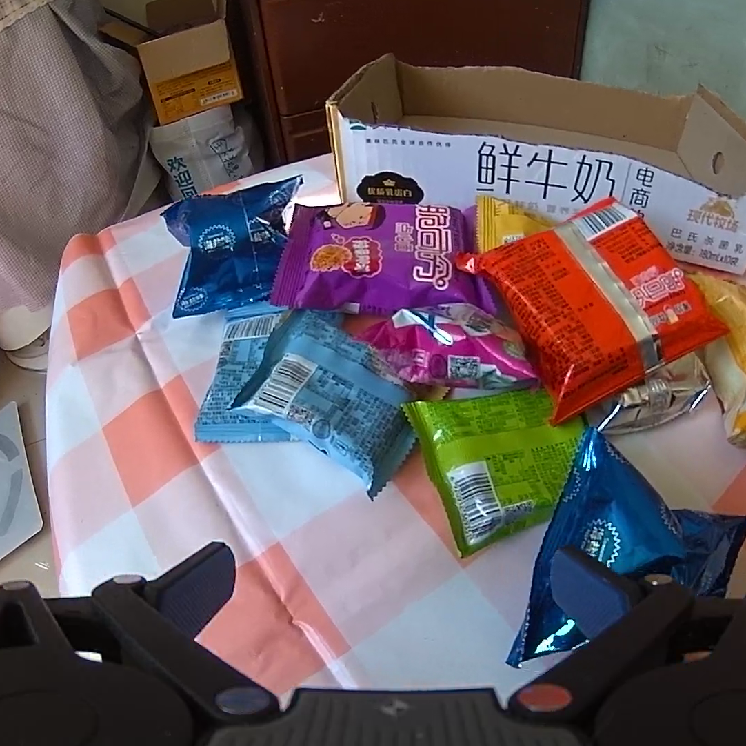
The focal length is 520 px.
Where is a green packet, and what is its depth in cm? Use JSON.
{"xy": [497, 460], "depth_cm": 20.7}
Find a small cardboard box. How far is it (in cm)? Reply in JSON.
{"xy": [413, 134], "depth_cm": 26.1}
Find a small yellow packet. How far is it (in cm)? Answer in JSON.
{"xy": [501, 221], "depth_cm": 26.6}
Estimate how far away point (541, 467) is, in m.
0.207
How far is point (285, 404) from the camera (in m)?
0.210
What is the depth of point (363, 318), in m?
0.267
